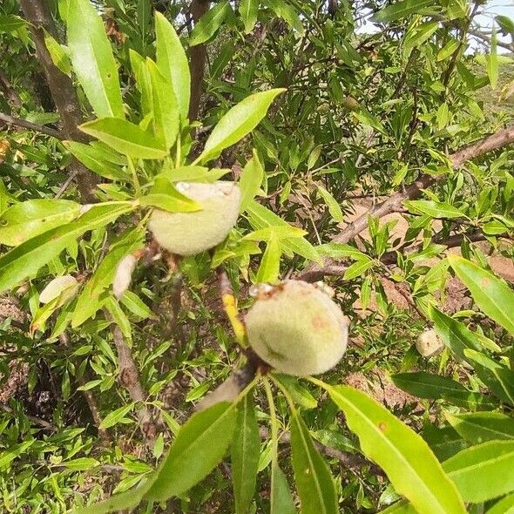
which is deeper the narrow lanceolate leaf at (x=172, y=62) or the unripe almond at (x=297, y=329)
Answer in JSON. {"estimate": "narrow lanceolate leaf"}
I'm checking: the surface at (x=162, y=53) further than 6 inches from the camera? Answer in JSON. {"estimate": true}
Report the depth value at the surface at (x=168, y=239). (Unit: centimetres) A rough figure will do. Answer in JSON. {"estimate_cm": 29}
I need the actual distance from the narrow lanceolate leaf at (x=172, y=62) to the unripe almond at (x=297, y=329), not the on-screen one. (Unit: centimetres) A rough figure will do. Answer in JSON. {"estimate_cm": 13}
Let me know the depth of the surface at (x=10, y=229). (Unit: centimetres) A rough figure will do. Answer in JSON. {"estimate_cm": 31}
